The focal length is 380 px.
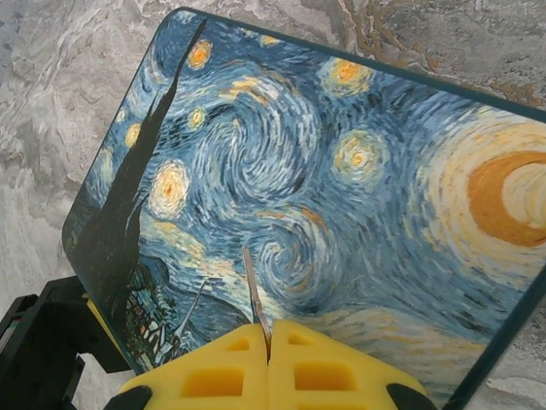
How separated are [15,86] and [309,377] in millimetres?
580

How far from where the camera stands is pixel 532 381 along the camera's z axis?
0.427 feet

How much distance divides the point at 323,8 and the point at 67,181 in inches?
10.87

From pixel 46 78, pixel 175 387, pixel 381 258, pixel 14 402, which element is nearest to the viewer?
pixel 175 387

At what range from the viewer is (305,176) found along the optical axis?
108 millimetres

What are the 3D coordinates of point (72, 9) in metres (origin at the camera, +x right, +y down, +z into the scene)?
(-0.236, -0.230, 0.432)

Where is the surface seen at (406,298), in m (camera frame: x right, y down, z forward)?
(0.030, 0.021, 0.086)

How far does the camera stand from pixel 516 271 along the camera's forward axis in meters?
0.076

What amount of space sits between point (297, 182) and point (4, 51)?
2.223 feet

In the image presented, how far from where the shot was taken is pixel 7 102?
498 mm

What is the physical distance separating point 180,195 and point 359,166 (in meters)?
0.068

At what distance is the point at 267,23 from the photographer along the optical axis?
0.784 ft

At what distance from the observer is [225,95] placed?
0.131 meters

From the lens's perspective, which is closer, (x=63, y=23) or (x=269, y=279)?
(x=269, y=279)

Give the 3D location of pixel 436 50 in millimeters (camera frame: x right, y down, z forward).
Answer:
(75, -71, 173)

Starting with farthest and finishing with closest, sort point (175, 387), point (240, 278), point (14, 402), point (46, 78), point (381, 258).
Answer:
1. point (46, 78)
2. point (14, 402)
3. point (240, 278)
4. point (381, 258)
5. point (175, 387)

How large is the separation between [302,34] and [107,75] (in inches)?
8.49

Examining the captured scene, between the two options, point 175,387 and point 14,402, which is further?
point 14,402

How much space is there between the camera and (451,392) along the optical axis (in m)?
0.078

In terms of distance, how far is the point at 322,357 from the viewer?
7.4 cm

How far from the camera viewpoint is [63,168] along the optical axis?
36.0 cm

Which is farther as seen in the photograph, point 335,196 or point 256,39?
point 256,39

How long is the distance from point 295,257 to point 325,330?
2.0 centimetres
